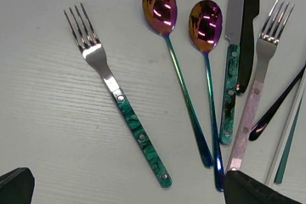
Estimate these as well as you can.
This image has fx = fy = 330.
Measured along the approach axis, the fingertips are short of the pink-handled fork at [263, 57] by 23.0 cm.
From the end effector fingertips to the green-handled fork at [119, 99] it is 20.4 cm.
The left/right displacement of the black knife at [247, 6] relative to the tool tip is 12.9 cm to the right.
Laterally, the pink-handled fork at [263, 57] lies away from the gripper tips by 14.5 cm to the right.
